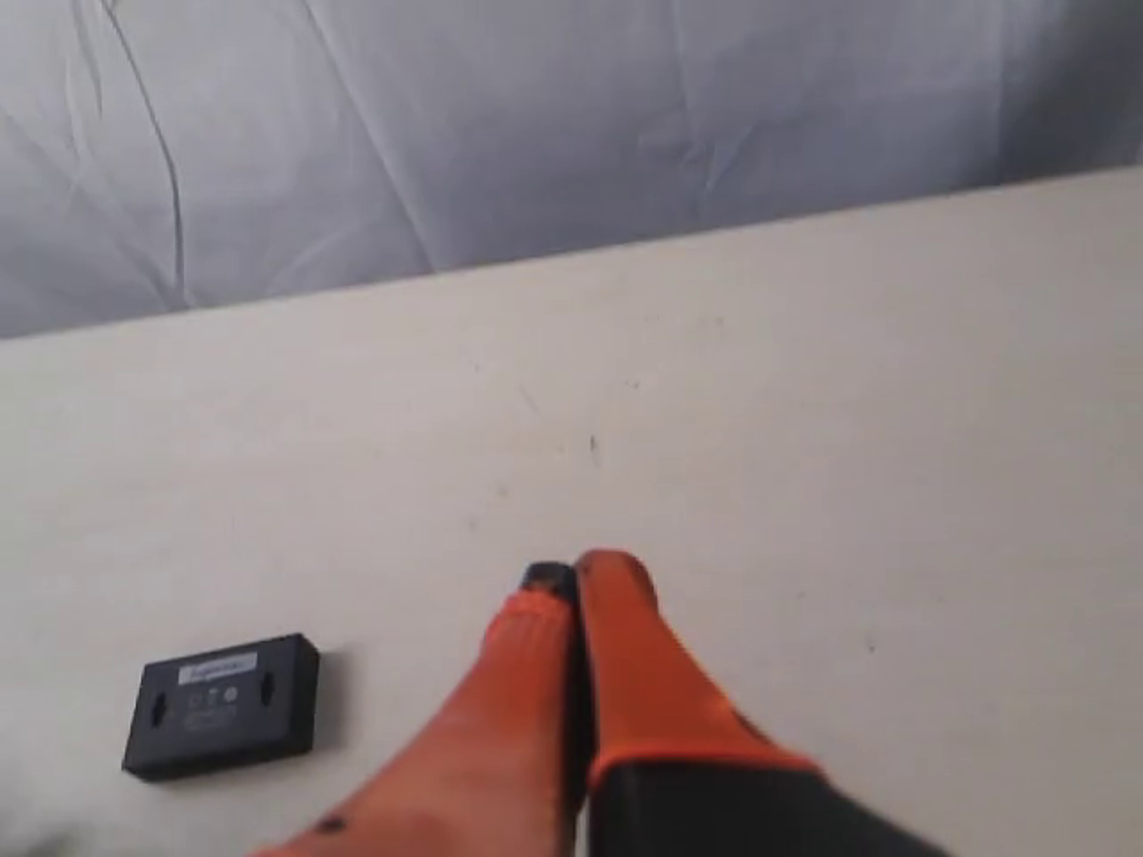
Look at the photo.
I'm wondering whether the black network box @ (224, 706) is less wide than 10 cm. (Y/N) Y
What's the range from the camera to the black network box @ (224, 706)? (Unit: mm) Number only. 423
